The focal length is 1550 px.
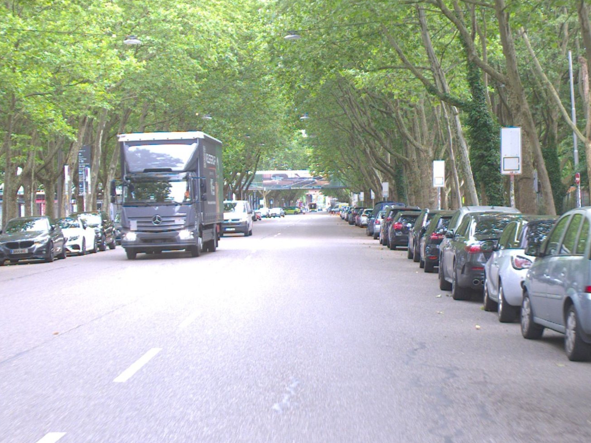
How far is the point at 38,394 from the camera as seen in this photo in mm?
12545

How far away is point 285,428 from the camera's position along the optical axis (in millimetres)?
10597

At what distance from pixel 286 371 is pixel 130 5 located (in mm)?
59685

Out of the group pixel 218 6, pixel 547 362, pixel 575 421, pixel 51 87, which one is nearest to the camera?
pixel 575 421

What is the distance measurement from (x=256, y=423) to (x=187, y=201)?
36.2 m

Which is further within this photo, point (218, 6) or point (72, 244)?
point (218, 6)

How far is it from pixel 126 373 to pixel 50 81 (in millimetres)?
41780

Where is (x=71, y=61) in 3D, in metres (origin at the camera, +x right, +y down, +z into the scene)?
(-8.03, -5.69, 55.46)

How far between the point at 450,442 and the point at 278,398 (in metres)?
2.51

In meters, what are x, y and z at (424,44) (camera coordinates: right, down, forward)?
(5.23, -7.11, 62.55)

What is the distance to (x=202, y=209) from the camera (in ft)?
154

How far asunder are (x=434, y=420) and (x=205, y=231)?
36052 millimetres

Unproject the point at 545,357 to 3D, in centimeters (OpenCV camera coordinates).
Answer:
(264, 142, 1632)

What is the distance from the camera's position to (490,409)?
467 inches

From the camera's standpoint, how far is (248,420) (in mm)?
10916

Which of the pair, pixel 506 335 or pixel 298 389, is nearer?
pixel 298 389

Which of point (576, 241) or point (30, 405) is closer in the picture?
point (30, 405)

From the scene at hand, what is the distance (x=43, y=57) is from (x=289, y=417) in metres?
48.2

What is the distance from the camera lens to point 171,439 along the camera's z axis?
9981 millimetres

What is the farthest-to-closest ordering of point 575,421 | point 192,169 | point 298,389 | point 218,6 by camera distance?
1. point 218,6
2. point 192,169
3. point 298,389
4. point 575,421

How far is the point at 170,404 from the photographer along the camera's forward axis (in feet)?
38.5

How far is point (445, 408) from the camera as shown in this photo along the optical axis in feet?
38.6

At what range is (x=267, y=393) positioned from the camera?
12560 mm
